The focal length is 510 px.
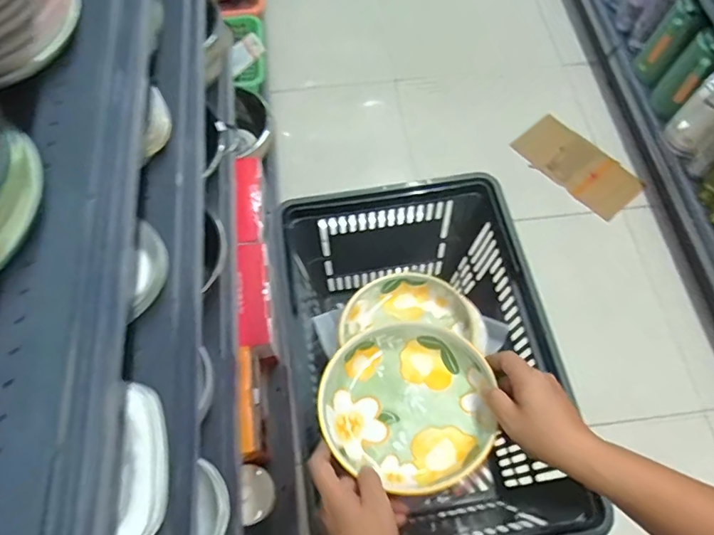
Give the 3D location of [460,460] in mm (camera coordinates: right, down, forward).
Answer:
(97, 182, 481)

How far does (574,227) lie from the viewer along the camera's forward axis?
1.488 metres

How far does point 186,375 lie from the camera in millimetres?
666

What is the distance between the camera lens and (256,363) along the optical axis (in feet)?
3.341

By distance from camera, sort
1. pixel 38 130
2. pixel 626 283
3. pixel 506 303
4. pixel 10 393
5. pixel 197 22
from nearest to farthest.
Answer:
pixel 10 393 → pixel 38 130 → pixel 506 303 → pixel 197 22 → pixel 626 283

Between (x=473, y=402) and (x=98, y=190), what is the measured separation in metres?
0.415

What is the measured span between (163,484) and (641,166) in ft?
4.864

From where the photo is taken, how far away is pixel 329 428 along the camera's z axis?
1.610 ft

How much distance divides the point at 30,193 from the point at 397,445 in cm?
39.3

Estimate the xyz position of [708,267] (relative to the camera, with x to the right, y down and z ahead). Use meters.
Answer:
(0.869, -0.001, 1.265)

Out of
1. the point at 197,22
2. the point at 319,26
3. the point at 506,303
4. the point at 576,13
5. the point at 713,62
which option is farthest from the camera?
the point at 319,26

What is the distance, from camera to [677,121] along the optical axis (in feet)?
4.337

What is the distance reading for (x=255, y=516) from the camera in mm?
973

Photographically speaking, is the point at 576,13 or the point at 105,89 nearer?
the point at 105,89

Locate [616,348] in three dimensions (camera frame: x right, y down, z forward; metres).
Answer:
(0.704, 0.222, 1.391)

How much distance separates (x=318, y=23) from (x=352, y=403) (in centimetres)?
238.4

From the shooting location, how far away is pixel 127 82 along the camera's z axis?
0.537 metres

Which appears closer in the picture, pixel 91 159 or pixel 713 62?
pixel 91 159

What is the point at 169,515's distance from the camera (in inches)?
21.54

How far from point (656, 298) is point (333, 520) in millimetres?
1236

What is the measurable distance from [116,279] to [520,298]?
47.9cm

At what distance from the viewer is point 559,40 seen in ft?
6.013

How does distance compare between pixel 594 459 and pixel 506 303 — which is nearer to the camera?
pixel 594 459
